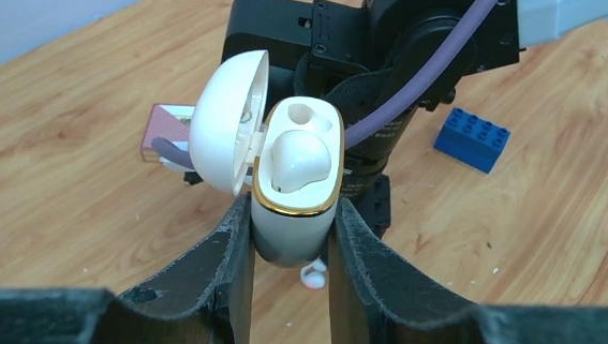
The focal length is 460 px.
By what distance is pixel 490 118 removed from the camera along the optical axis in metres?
0.543

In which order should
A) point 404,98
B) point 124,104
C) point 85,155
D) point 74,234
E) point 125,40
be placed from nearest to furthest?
point 404,98, point 74,234, point 85,155, point 124,104, point 125,40

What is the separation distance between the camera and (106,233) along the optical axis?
1.405ft

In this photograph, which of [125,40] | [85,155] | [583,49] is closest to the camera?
[85,155]

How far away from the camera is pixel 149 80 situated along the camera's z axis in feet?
1.799

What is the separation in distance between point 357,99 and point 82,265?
1.008 ft

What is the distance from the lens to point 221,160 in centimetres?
10.6

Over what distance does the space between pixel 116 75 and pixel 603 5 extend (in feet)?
1.647

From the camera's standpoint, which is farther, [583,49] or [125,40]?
[583,49]

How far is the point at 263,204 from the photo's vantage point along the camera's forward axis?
110mm

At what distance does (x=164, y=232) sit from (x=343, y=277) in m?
0.365

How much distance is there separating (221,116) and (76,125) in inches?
18.02

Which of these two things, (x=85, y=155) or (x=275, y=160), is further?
(x=85, y=155)

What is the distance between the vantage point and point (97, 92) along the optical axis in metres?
0.532

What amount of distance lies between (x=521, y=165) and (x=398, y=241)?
0.578 feet

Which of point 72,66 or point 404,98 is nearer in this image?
point 404,98

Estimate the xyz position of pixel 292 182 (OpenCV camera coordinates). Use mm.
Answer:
(-3, 2, 112)

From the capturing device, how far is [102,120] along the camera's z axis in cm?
50.7

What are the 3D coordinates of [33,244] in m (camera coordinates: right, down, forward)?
(-0.245, 0.066, 0.417)

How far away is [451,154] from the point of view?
0.504m

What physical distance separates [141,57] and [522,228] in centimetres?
47.7

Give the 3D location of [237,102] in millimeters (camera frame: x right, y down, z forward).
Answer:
(-16, -17, 110)

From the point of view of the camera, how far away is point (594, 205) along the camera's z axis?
18.87 inches
